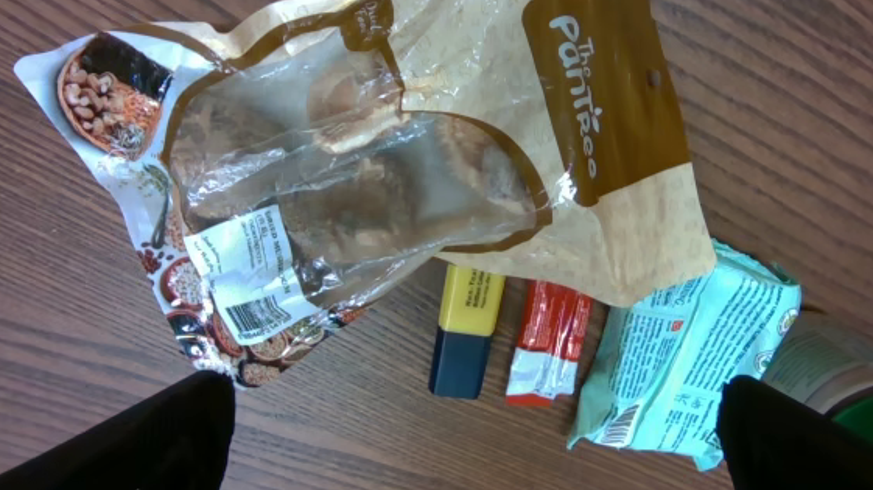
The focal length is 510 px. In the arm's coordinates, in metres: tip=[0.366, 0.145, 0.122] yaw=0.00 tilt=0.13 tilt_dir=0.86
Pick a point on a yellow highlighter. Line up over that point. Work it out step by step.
Yellow highlighter: pixel (472, 293)
Going straight down, the gripper lands at: (459, 237)
Gap right in the picture ~ 0.006 m
Gap up in the picture ~ -0.036 m
Picture right, in the arm's axes = (cos(yaw), sin(yaw)) = (cos(0.00), sin(0.00)) = (1.000, 0.000)
Picture up, in the arm's axes = (-sin(yaw), cos(yaw)) = (0.000, 1.000)
Move = gap right * picture right + gap up * picture up = 0.006 * (1.000, 0.000) + (-0.036) * (0.000, 1.000) = (0.006, -0.036) m
Target = tip + move = (0.366, 0.145) + (0.006, -0.036) = (0.372, 0.109) m
Distance to move = sqrt(0.006**2 + (-0.036)**2) = 0.036 m
Lined up before the move (within 0.02 m)? 0.036 >= 0.02, so no
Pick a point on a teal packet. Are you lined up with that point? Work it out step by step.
Teal packet: pixel (699, 335)
Going straight down, the gripper lands at: (459, 237)
Gap right in the picture ~ 0.101 m
Gap up in the picture ~ -0.053 m
Picture right, in the arm's axes = (cos(yaw), sin(yaw)) = (cos(0.00), sin(0.00)) = (1.000, 0.000)
Picture up, in the arm's axes = (-sin(yaw), cos(yaw)) = (0.000, 1.000)
Move = gap right * picture right + gap up * picture up = 0.101 * (1.000, 0.000) + (-0.053) * (0.000, 1.000) = (0.101, -0.053) m
Target = tip + move = (0.366, 0.145) + (0.101, -0.053) = (0.467, 0.092) m
Distance to move = sqrt(0.101**2 + (-0.053)**2) = 0.114 m
Lined up (within 0.02 m)? 0.114 >= 0.02, so no
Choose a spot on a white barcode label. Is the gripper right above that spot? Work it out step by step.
White barcode label: pixel (617, 431)
Going straight down, the gripper lands at: (459, 237)
Gap right in the picture ~ 0.073 m
Gap up in the picture ~ -0.108 m
Picture right, in the arm's axes = (cos(yaw), sin(yaw)) = (cos(0.00), sin(0.00)) = (1.000, 0.000)
Picture up, in the arm's axes = (-sin(yaw), cos(yaw)) = (0.000, 1.000)
Move = gap right * picture right + gap up * picture up = 0.073 * (1.000, 0.000) + (-0.108) * (0.000, 1.000) = (0.073, -0.108) m
Target = tip + move = (0.366, 0.145) + (0.073, -0.108) = (0.439, 0.037) m
Distance to move = sqrt(0.073**2 + (-0.108)**2) = 0.130 m
Lined up (within 0.02 m)? 0.130 >= 0.02, so no
